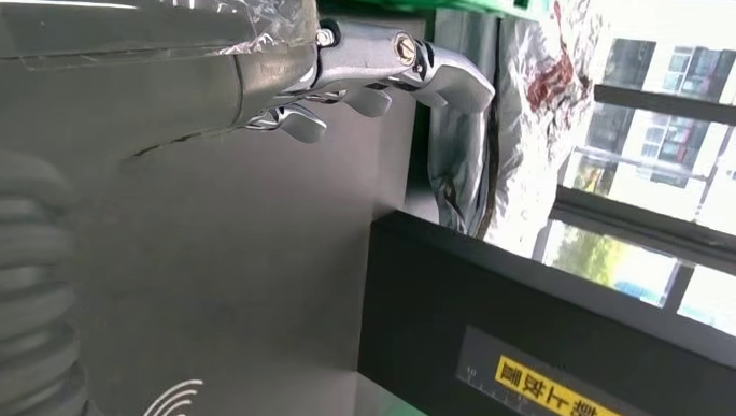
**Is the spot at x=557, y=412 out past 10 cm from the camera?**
Yes

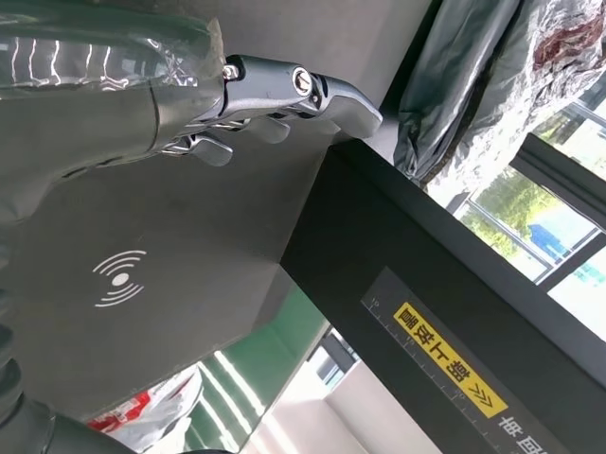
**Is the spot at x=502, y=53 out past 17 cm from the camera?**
Yes

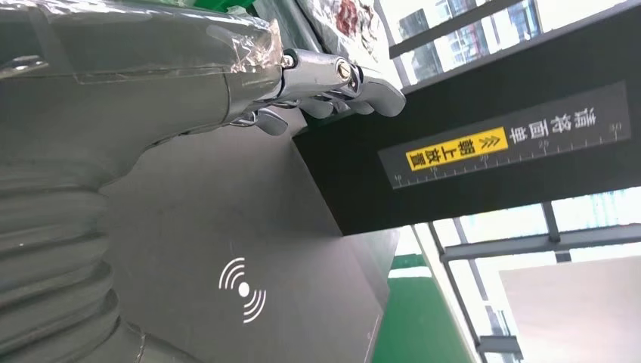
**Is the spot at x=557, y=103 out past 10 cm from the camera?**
Yes

